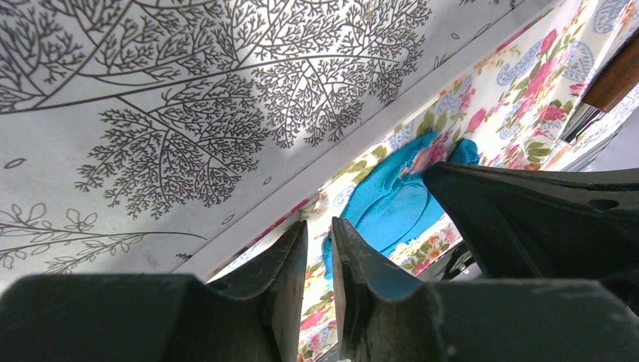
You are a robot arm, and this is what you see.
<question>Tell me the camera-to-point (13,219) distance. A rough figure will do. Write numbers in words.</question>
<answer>eight centimetres</answer>
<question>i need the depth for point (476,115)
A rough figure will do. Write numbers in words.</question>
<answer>eighteen centimetres</answer>
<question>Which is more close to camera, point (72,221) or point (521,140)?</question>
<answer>point (72,221)</answer>
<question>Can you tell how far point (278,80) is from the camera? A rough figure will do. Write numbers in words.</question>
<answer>ten centimetres</answer>
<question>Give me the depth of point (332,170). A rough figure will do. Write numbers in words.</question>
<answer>thirteen centimetres</answer>
